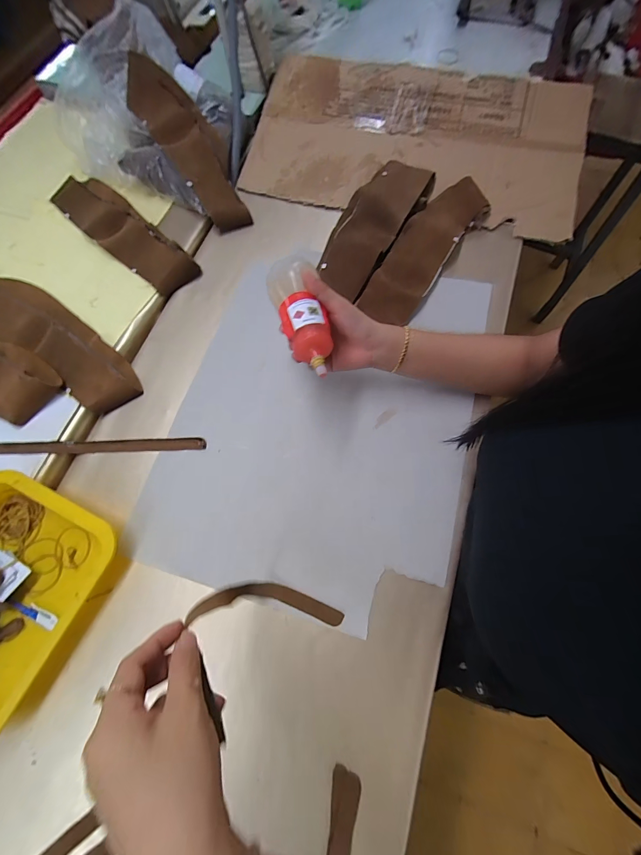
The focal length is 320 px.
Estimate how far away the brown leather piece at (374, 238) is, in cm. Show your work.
Edge pixels: (411, 167), (328, 286)
True size ≈ 23.9 cm
Apparent size = √((411 - 328)² + (286 - 167)²) = 145 px
Distance = focal length × true size / apparent size = 320 × 23.9 / 145 = 52.7 cm
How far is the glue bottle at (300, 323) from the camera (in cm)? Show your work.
Edge pixels: (288, 257), (319, 376)
True size ≈ 13.9 cm
Apparent size = √((319 - 288)² + (376 - 257)²) = 123 px
Distance = focal length × true size / apparent size = 320 × 13.9 / 123 = 36.2 cm
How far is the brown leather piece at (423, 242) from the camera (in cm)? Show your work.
Edge pixels: (474, 181), (373, 318)
True size ≈ 27.3 cm
Apparent size = √((474 - 373)² + (318 - 181)²) = 170 px
Distance = focal length × true size / apparent size = 320 × 27.3 / 170 = 51.4 cm
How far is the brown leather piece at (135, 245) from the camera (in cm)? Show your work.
Edge pixels: (64, 181), (185, 285)
True size ≈ 27.8 cm
Apparent size = √((185 - 64)² + (285 - 181)²) = 160 px
Distance = focal length × true size / apparent size = 320 × 27.8 / 160 = 55.6 cm
